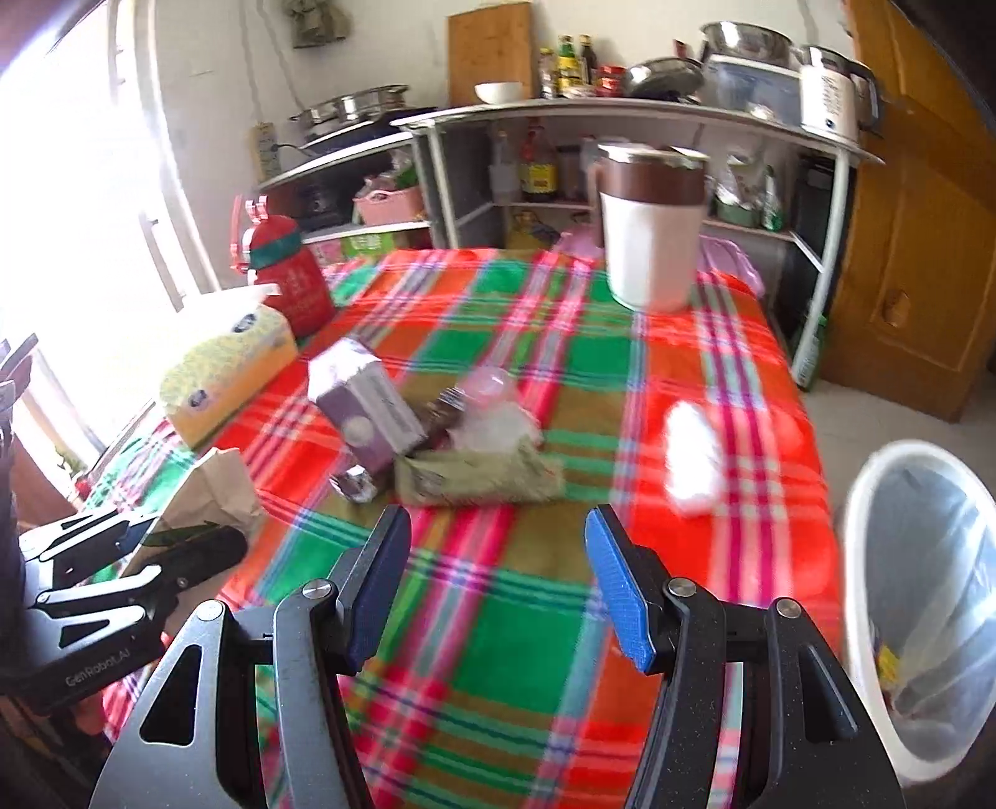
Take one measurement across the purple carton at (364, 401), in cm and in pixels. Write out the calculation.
Physical span ≈ 3.3 cm
Endpoints: (333, 424), (391, 382)
Span in pixels = sqrt((391 - 333)^2 + (424 - 382)^2) = 72 px
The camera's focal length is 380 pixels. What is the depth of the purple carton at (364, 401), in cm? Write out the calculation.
Distance from the camera = focal length * physical span / span in pixels = 380 * 3.3 / 72 = 17.4 cm
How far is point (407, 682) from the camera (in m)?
0.12
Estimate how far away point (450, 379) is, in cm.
26.0
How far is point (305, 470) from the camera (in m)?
0.21
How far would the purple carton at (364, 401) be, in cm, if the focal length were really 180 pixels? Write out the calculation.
Distance from the camera = focal length * physical span / span in pixels = 180 * 3.3 / 72 = 8.2 cm
